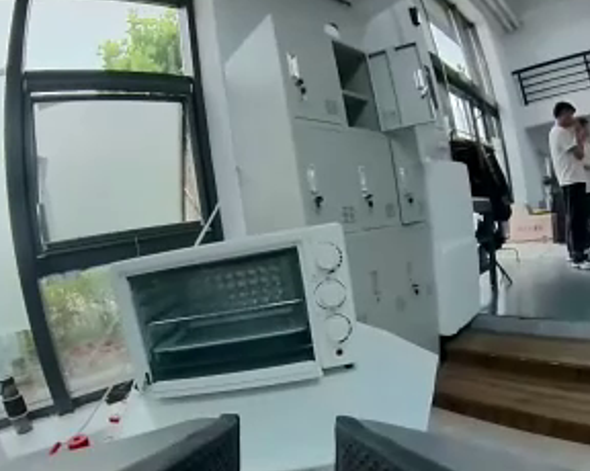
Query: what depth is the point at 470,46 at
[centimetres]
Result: The depth is 489.6 centimetres.
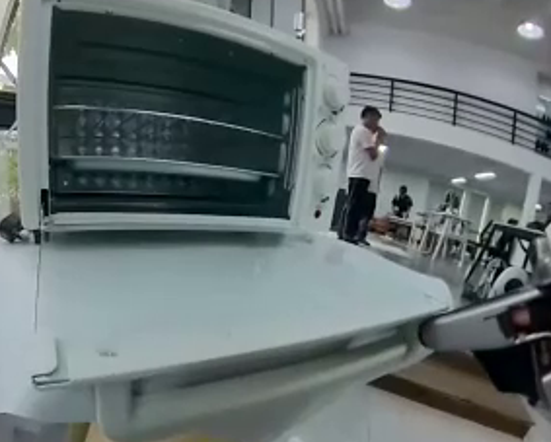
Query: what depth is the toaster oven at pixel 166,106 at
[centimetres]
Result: The depth is 33.6 centimetres.
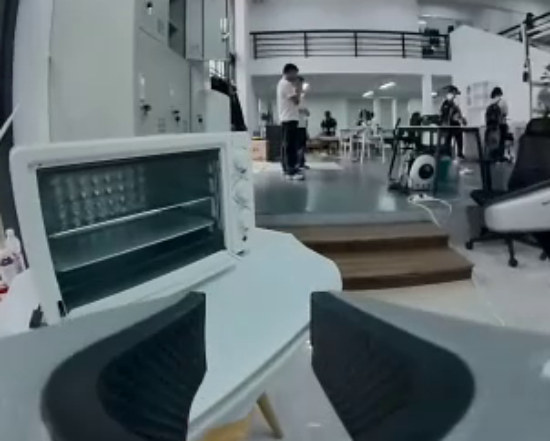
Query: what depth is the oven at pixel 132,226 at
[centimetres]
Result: The depth is 42.9 centimetres.
